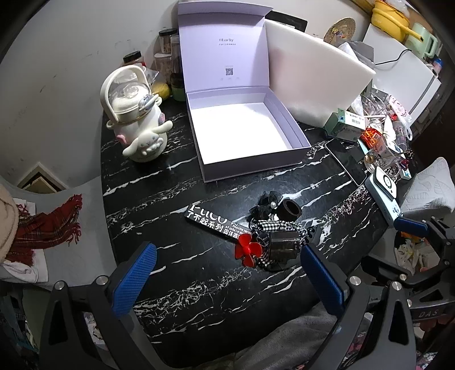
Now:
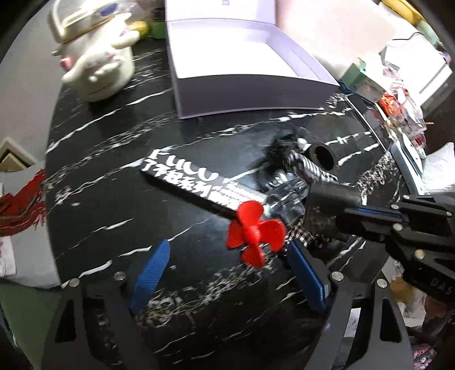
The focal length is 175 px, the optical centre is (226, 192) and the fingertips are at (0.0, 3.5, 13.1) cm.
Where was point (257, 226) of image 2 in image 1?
[249, 247]
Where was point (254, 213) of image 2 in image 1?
[247, 240]
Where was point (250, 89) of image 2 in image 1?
[247, 163]
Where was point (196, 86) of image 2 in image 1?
[214, 167]
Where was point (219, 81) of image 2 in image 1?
[228, 163]
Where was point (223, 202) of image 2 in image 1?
[230, 234]
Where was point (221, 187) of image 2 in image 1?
[228, 226]
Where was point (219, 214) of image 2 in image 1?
[228, 240]
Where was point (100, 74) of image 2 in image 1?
[149, 150]
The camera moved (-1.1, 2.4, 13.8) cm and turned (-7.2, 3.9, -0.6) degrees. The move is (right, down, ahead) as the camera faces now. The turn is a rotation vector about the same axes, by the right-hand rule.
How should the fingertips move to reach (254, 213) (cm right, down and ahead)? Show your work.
Same point in image 1: (247, 240)
Lens distortion: too large to triangulate
Estimated depth ≈ 13.7 cm
Right of the camera = (x - centre x) * depth / focal length = (254 - 226) * 13.7 / 175 = 2.2 cm
Down from the camera = (y - centre y) * depth / focal length = (213 - 192) * 13.7 / 175 = 1.6 cm
From the fingertips = (right, down, depth) - fingertips = (2.2, 1.6, 13.7) - (0.0, 3.5, 13.1) = (2.2, -1.9, 0.6) cm
Between the fingers? maybe
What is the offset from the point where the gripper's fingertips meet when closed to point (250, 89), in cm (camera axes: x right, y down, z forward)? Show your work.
Same point in image 1: (247, 163)
Lens distortion: too large to triangulate
Estimated depth ≈ 17.0 cm
Right of the camera ≈ 2.7 cm
Down from the camera ≈ -11.5 cm
From the fingertips = (right, down, depth) - fingertips = (2.7, -11.5, 17.0) - (0.0, 3.5, 13.1) = (2.7, -15.0, 3.9) cm
Between the fingers? no
